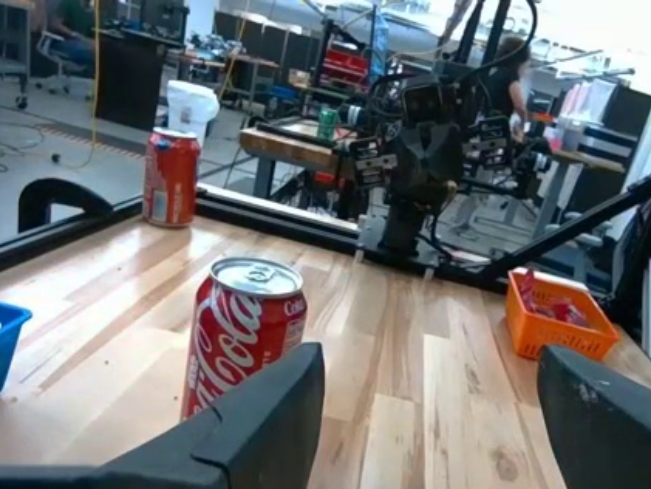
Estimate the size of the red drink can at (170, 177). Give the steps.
Actual span ~ 12.2 cm
Endpoints: (166, 225), (175, 131)
Span in pixels = sqrt((175 - 166)**2 + (225 - 131)**2) = 94 px
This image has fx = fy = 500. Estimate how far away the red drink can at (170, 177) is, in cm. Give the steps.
Distance from the camera = focal length * actual span / span in pixels = 500 * 12.2 / 94 = 64.9 cm
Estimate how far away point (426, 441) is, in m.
0.392
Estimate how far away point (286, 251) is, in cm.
71.2
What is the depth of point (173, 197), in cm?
65.3
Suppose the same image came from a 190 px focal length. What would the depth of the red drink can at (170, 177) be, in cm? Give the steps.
Distance from the camera = focal length * actual span / span in pixels = 190 * 12.2 / 94 = 24.7 cm
